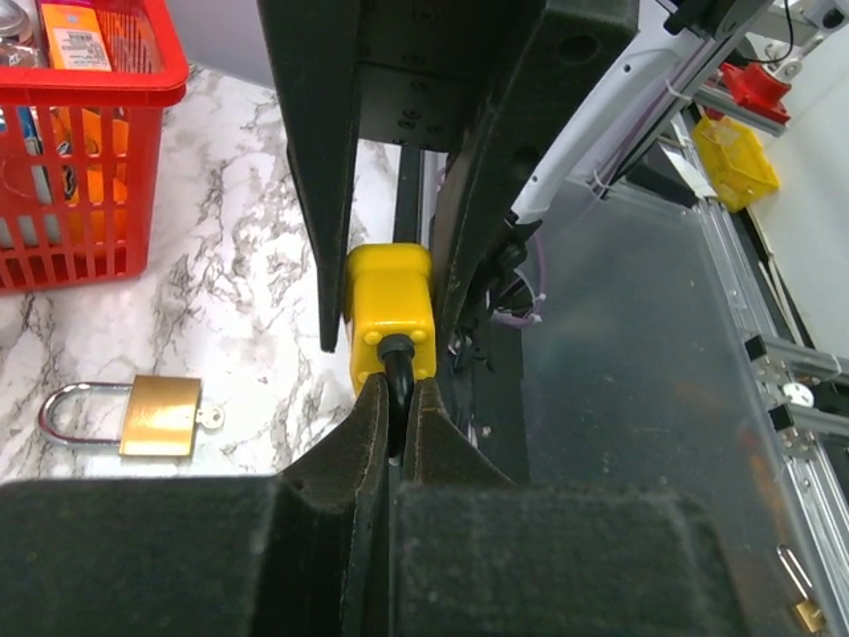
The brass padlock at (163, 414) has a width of 56 mm.
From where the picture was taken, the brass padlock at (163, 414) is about 410 mm away.
